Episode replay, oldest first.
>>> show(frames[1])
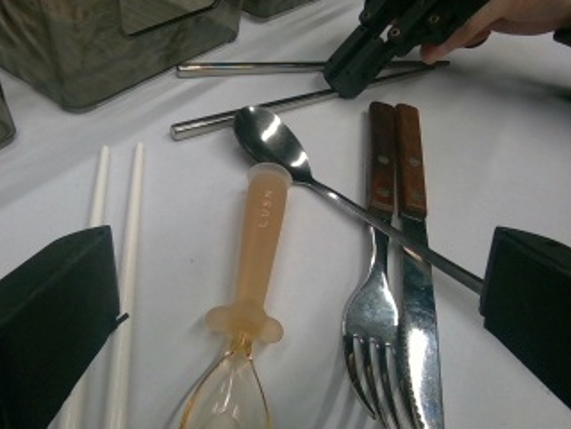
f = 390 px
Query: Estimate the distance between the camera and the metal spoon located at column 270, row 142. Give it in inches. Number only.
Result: 8
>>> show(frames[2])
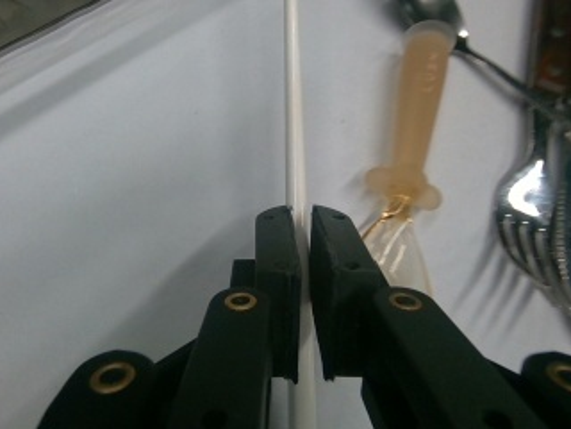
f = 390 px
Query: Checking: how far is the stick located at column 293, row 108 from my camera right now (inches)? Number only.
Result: 6
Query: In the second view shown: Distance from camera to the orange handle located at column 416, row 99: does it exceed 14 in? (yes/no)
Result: No
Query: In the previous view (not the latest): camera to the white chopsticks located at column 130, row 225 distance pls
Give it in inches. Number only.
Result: 6
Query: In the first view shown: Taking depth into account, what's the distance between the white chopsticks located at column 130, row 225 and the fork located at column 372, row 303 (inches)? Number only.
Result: 4
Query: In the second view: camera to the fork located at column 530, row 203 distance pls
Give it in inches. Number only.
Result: 6
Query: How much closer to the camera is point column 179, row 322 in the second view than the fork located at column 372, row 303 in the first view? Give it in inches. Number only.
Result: 2
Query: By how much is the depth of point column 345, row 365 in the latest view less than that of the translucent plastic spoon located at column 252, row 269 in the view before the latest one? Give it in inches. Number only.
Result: 3
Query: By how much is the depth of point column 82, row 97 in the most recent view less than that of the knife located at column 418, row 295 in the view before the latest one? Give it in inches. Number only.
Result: 1
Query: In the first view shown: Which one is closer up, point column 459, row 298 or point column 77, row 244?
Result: point column 77, row 244
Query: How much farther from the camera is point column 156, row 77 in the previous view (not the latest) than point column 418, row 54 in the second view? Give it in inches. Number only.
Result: 3
